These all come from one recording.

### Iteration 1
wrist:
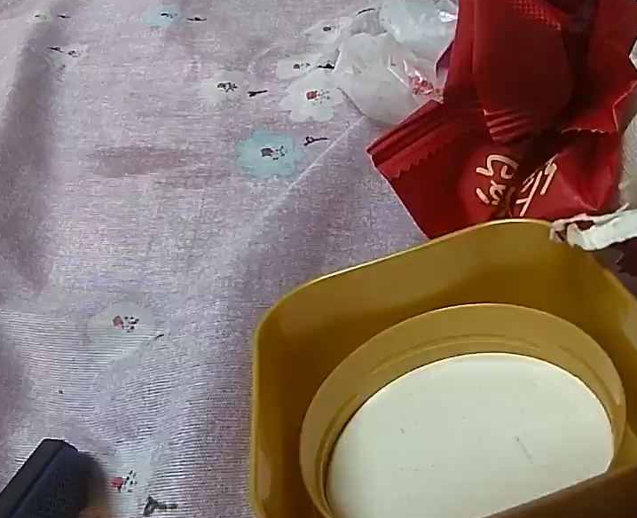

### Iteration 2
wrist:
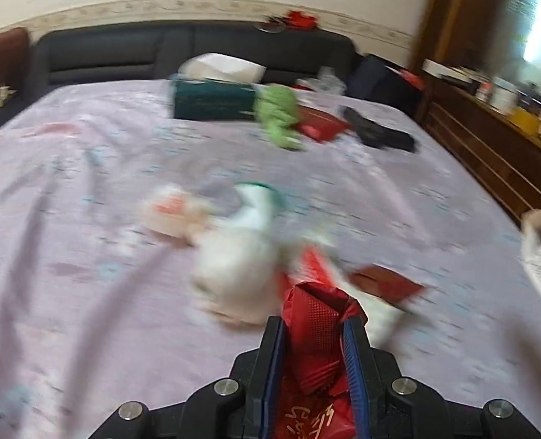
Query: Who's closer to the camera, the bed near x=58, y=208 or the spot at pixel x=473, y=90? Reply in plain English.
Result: The bed near x=58, y=208, by the look of it.
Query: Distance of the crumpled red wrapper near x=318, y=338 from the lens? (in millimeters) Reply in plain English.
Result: It's 111 mm away.
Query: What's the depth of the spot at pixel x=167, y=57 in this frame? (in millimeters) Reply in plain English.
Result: The camera is 1348 mm from the spot at pixel x=167, y=57.
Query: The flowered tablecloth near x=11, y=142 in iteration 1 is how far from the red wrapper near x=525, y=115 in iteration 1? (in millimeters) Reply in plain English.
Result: Somewhere around 165 mm.
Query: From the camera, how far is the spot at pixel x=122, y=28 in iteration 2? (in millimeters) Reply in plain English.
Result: Approximately 1299 mm.
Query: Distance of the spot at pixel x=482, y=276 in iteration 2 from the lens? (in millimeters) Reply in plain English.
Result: I'd say 285 mm.
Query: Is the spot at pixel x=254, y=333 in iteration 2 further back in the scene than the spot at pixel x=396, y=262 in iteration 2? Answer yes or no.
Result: No.
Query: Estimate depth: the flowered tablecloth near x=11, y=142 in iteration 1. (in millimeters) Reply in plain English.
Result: Maybe 169 mm.
